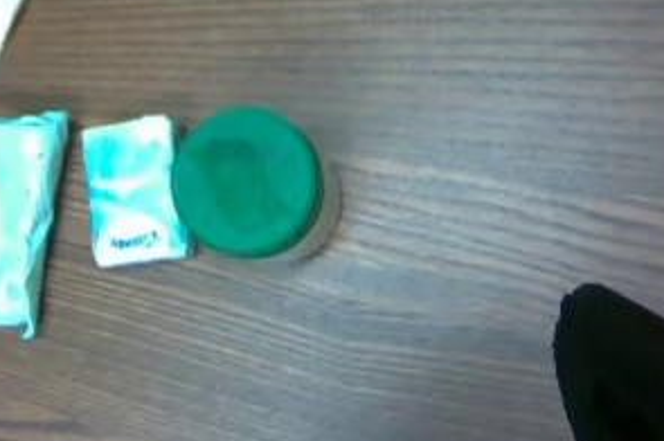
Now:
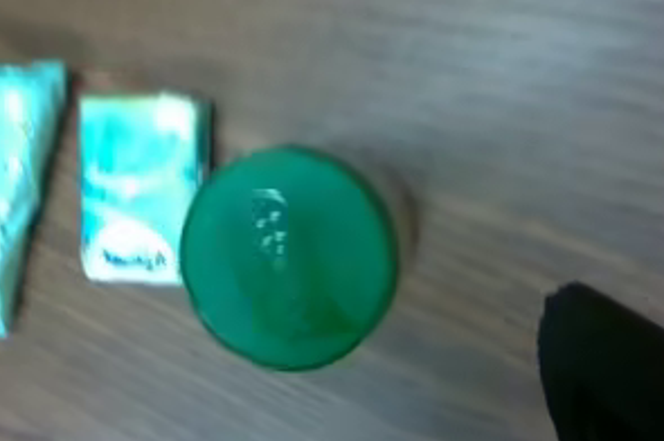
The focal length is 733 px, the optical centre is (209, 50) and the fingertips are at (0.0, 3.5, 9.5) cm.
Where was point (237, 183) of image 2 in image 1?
[203, 133]
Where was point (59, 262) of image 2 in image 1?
[73, 270]
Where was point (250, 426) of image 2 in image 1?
[241, 368]
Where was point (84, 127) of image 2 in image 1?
[86, 149]
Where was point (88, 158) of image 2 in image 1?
[92, 171]
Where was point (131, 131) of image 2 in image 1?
[123, 145]
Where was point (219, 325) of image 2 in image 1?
[202, 230]
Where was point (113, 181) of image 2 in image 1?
[113, 184]
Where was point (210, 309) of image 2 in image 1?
[194, 220]
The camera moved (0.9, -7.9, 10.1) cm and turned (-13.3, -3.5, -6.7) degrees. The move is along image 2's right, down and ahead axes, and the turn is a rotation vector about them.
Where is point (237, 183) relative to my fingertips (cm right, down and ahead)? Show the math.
Match in image 1: (203, 133)
Lens distortion: small
Without the rotation = (203, 133) rotated by (13.3, 3.5, 6.7) degrees = (248, -36)
Disparity in y = -36 − 183 = -219 px
Pixels from centre = -36 − 50 = -86 px
Depth = (focal length × move down − pixels from centre × move ahead) / disparity = (733 × (-7.9) − (-86) × 10.1) / (-219) = (-5790.7 − (-868.6)) / (-219) = -4922.1 / (-219) = 22.5 cm
Right of the camera = (x − centre x) × depth / focal length = (237 − 209) × 22.5 / 733 = 0.9 cm
Down from the camera = (y − centre y) × depth / focal length = (183 − 50) × 22.5 / 733 = 4.1 cm
From the fingertips = (right, down, depth) − fingertips = (0.9, 4.1, 22.5) − (0.0, 3.5, 9.5) = (0.9, 0.6, 13.0) cm
Between the fingers? no
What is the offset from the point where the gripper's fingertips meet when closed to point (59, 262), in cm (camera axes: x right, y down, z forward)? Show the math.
Match in image 1: (73, 270)
Lens distortion: small
Without the rotation = (73, 270) rotated by (13.3, 3.5, 6.7) degrees = (109, 79)
Disparity in y = 79 − 262 = -183 px
Pixels from centre = 79 − 50 = 29 px
Depth = (focal length × move down − pixels from centre × move ahead) / disparity = (733 × (-7.9) − 29 × 10.1) / (-183) = (-5790.7 − 292.9) / (-183) = -6083.6 / (-183) = 33.2 cm
Right of the camera = (x − centre x) × depth / focal length = (59 − 209) × 33.2 / 733 = -6.8 cm
Down from the camera = (y − centre y) × depth / focal length = (262 − 50) × 33.2 / 733 = 9.6 cm
From the fingertips = (right, down, depth) − fingertips = (-6.8, 9.6, 33.2) − (0.0, 3.5, 9.5) = (-6.8, 6.1, 23.7) cm
Between the fingers? no
